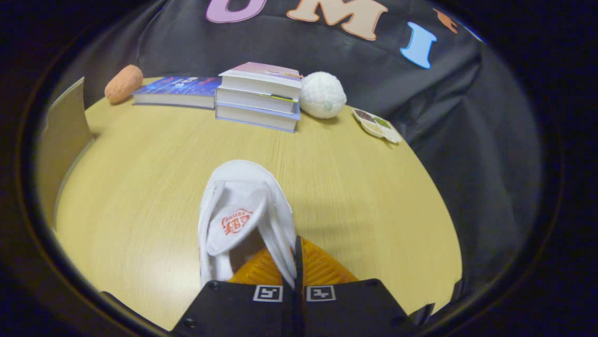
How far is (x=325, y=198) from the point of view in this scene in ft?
0.763

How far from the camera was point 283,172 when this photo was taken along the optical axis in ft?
0.819

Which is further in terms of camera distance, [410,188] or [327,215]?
[410,188]

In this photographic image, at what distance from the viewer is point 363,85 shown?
59.7 cm

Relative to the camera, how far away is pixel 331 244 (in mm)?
178

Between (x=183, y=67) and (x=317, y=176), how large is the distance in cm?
77.9

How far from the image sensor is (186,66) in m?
0.490

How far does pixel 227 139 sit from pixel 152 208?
0.588ft

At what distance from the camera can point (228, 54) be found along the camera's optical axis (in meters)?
0.489

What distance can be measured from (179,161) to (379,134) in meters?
0.484

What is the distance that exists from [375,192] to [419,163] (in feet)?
1.051

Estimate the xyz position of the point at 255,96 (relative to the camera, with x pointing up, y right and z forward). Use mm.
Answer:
(156, -80, 292)

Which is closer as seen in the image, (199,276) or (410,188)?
(199,276)

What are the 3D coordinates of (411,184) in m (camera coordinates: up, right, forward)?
(-0.041, 0.262, 0.337)

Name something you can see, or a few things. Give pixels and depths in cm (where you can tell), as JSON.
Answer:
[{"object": "flat blue book", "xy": [178, 91], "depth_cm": 28.3}, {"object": "orange knobbly ball", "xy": [123, 83]}, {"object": "small snack tray", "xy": [376, 124], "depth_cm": 49.8}, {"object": "white knobbly ball", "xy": [322, 95], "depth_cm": 35.2}, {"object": "tan cardboard panel", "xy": [63, 136]}, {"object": "wooden table", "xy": [128, 198]}]

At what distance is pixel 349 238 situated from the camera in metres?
0.190

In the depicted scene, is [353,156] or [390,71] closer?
[353,156]

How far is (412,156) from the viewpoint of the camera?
0.477m
